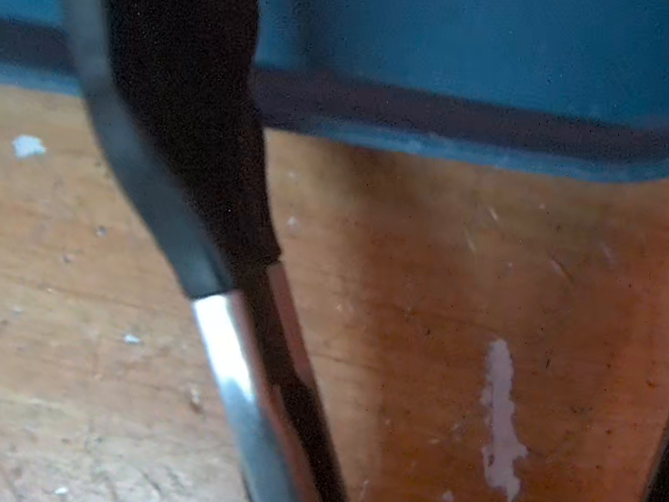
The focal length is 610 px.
**How far away from the viewer does the spot at pixel column 103, row 181 sit? Tell me briefly.**
That's 0.117 m.

**The spot at pixel column 290, row 501 closer than the spot at pixel column 587, row 9?**
yes

**i need the depth for the spot at pixel column 494, row 195
Tell me briefly.**
Roughly 0.107 m.

